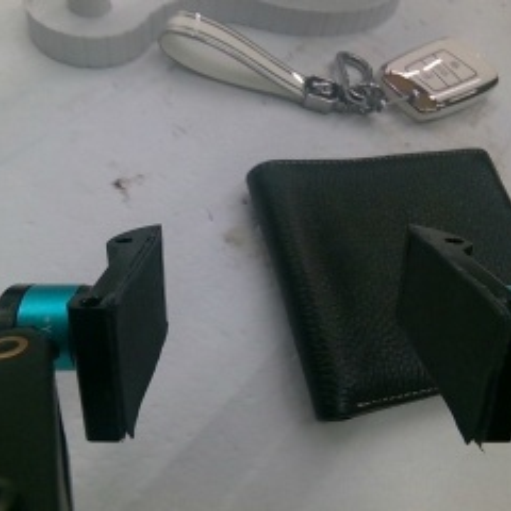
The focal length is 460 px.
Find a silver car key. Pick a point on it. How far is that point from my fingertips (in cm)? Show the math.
Where the fingertips would meet: pixel (282, 286), depth ≈ 11.4 cm
Silver car key: pixel (439, 79), depth ≈ 23.9 cm
Forward = object depth - fingertip depth = 23.9 - 11.4 = 12.5 cm
Right of the fingertips ≈ 9.3 cm
Down from the fingertips ≈ -9.9 cm
Distance = √(forward² + right² + down²) = √(12.5² + 9.3² + (-9.9)²) = 18.5 cm
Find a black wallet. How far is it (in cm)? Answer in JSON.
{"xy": [337, 207], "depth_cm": 18.1}
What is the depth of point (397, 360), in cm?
15.4
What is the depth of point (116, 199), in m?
0.186
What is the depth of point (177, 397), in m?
0.152
